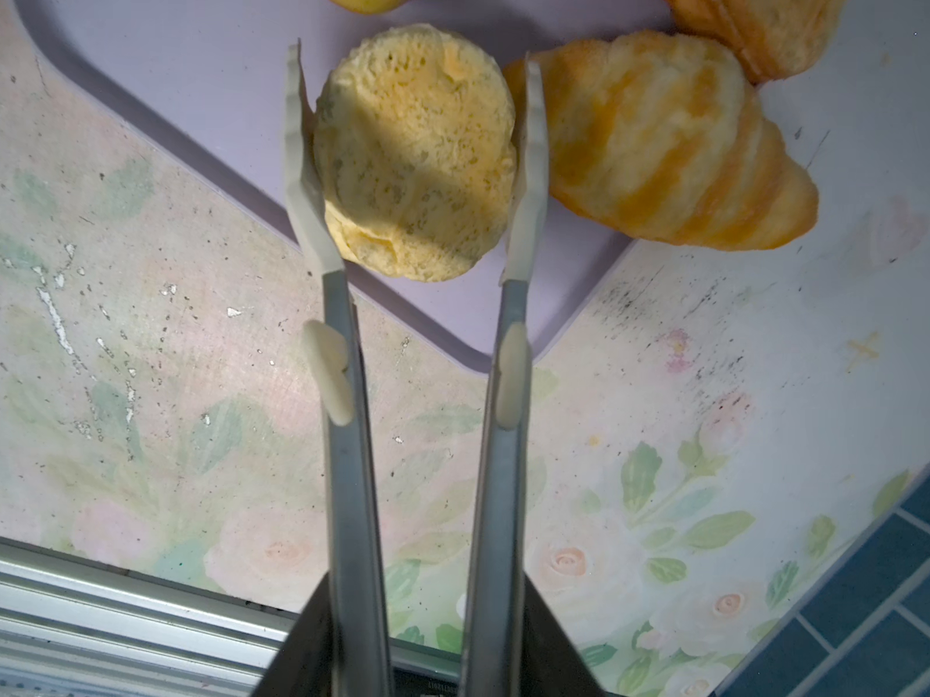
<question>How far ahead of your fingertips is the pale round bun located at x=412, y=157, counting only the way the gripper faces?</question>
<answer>7.8 cm</answer>
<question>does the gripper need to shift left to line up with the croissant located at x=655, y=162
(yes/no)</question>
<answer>no</answer>
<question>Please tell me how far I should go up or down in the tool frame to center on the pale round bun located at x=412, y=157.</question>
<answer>8.7 cm up</answer>
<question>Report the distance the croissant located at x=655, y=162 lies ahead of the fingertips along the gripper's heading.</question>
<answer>9.9 cm</answer>
